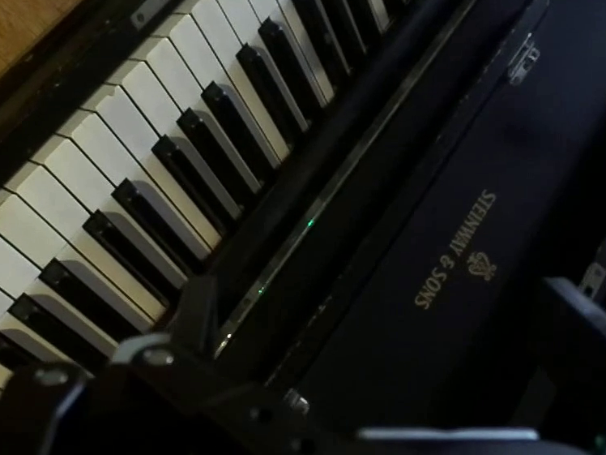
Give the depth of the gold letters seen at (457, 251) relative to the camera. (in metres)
0.45 metres
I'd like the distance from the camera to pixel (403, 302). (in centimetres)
43 centimetres
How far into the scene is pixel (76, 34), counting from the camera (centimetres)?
39 centimetres
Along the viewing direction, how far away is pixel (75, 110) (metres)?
0.36 metres
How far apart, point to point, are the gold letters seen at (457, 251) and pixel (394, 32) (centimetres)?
21 centimetres
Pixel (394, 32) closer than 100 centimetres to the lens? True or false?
true
